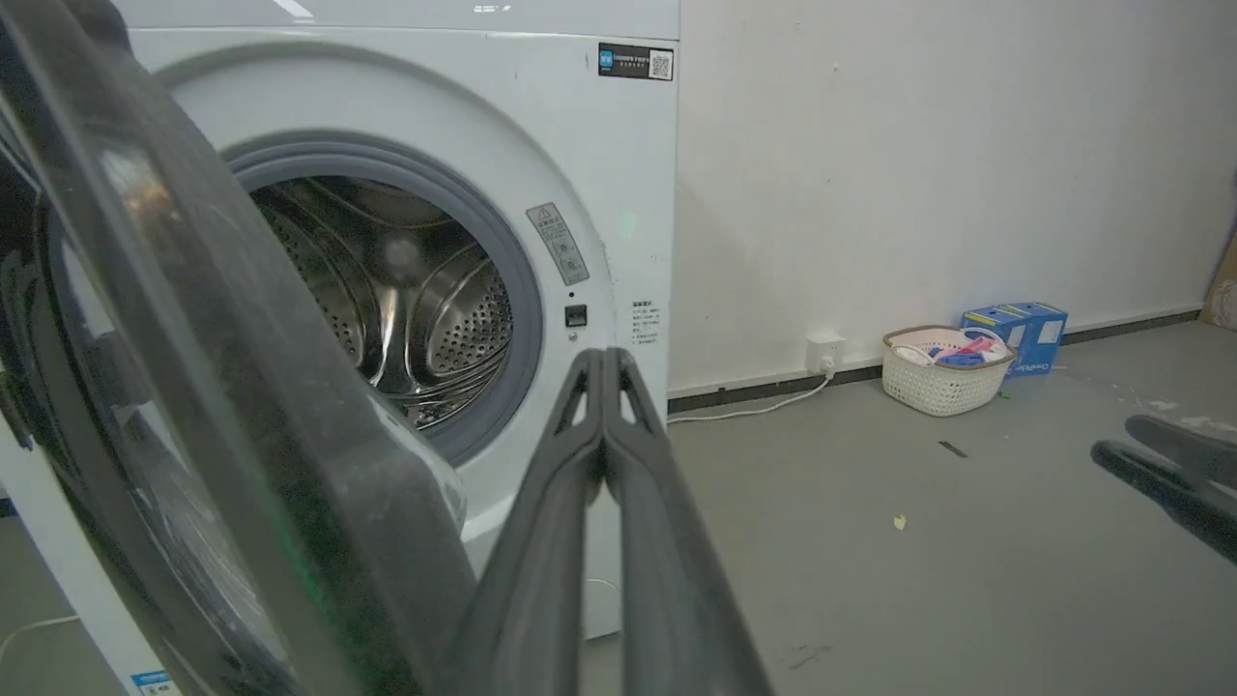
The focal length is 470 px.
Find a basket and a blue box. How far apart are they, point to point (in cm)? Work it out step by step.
Basket: pixel (942, 390), depth ~ 114.9 cm
Blue box: pixel (1028, 322), depth ~ 128.7 cm
Offset across the image ~ 39.8 cm
Depth offset = 128.7 - 114.9 = 13.8 cm
Total distance = sqrt(offset across the image**2 + depth offset**2) = sqrt(39.8**2 + 13.8**2) = 42.1 cm
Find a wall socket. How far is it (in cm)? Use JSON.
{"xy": [826, 344], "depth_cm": 122.2}
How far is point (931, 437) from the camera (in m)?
1.087
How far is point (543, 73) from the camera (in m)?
0.375
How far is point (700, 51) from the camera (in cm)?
90.8
